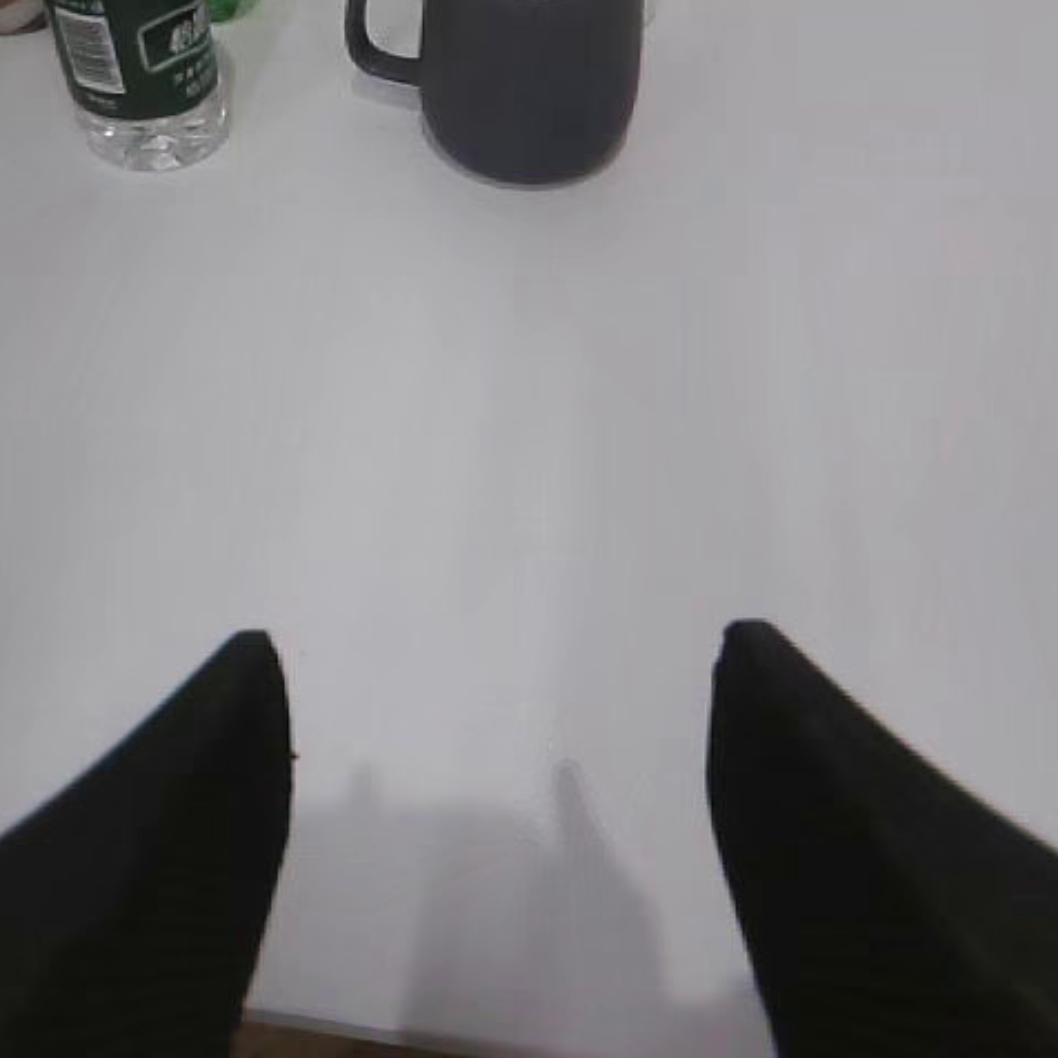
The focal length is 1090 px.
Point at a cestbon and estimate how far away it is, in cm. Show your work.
Position in the image: (143, 76)
Edge pixels: (69, 91), (217, 51)
Size in pixels = sqrt((217 - 69)^2 + (91 - 51)^2) = 153 px
Real size: about 5.6 cm
Depth = focal length * real size / size in pixels = 1090 * 5.6 / 153 = 39.9 cm
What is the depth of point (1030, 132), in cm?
47.5
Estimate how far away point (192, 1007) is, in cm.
8.7
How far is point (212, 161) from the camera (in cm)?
44.2
